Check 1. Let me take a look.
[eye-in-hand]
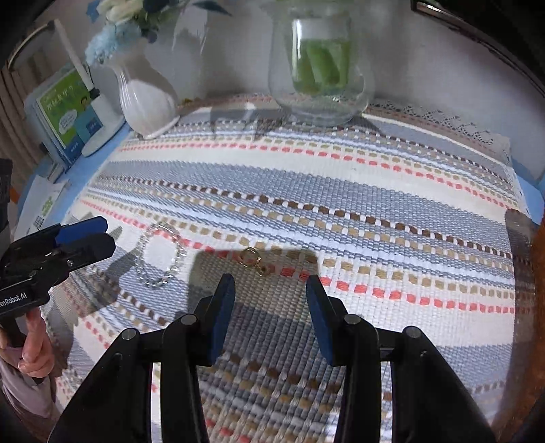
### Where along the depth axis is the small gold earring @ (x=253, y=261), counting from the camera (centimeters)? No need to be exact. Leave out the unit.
15

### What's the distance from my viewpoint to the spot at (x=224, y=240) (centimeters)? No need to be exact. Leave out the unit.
16

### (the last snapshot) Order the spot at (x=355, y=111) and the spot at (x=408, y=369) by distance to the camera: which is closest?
spot at (x=408, y=369)

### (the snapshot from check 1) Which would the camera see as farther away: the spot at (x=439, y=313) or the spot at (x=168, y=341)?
spot at (x=439, y=313)

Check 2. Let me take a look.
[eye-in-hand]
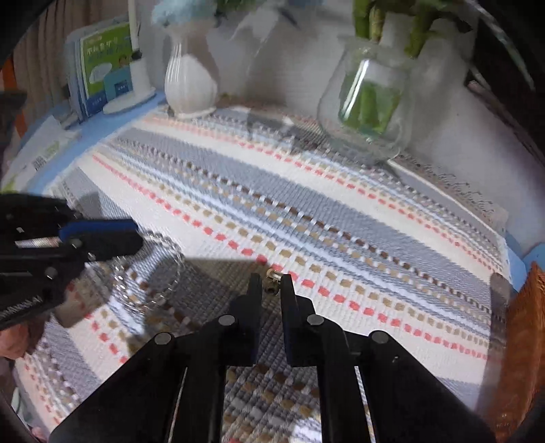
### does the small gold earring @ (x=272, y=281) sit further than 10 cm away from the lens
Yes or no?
Yes.

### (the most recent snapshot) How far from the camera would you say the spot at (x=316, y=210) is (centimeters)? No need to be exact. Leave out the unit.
19

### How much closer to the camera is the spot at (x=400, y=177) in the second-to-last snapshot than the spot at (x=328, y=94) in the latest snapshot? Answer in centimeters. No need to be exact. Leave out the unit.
5

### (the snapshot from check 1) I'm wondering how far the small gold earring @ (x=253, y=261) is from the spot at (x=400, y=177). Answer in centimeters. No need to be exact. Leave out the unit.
15

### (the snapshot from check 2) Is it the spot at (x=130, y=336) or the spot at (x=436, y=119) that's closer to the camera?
spot at (x=130, y=336)

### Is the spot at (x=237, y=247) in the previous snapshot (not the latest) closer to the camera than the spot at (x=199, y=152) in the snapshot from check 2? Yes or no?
Yes.

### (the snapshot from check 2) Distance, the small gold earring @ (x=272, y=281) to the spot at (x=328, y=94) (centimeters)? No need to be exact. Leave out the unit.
23

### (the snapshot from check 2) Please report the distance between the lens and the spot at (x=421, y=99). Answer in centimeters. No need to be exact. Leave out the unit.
21

